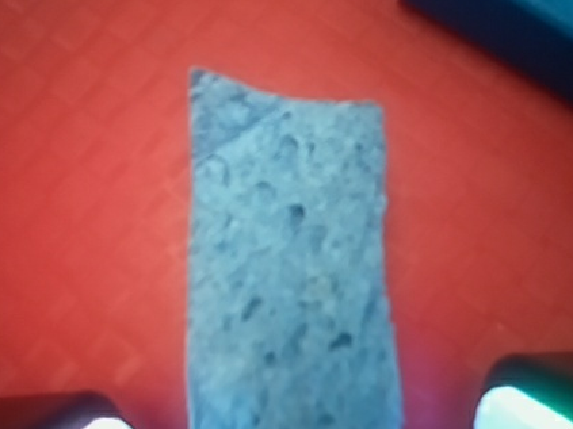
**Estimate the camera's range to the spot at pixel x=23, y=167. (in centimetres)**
8.7 centimetres

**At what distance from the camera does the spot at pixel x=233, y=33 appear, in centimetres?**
9.3 centimetres

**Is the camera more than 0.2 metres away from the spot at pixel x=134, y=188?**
no

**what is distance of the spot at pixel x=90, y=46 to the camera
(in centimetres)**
9.3 centimetres

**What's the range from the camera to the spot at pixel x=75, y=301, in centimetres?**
8.0 centimetres

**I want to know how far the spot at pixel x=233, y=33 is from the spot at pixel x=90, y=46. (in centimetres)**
2.9 centimetres

